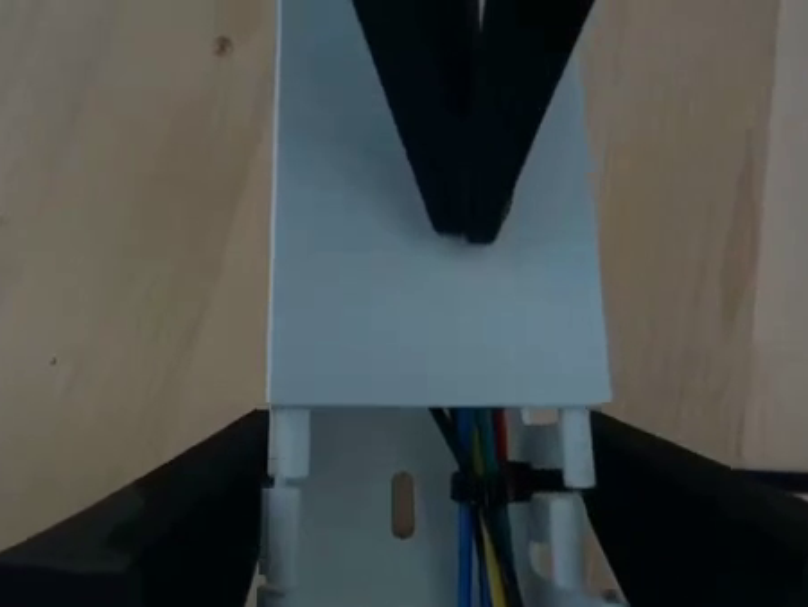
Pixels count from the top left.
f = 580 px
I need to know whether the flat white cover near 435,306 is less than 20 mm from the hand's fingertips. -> No
